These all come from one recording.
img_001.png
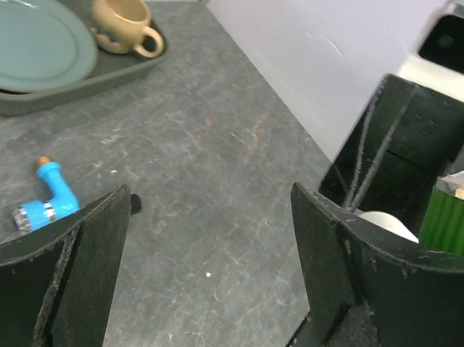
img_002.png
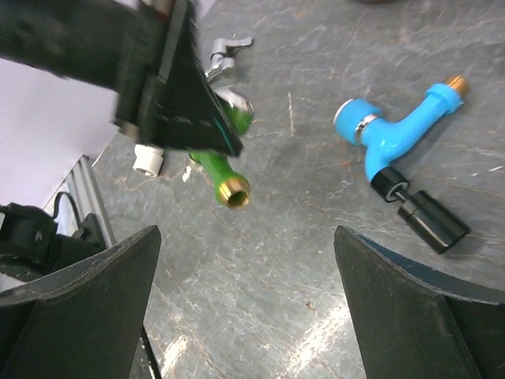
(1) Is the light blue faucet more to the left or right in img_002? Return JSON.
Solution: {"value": "right"}
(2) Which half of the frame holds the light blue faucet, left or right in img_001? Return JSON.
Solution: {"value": "left"}
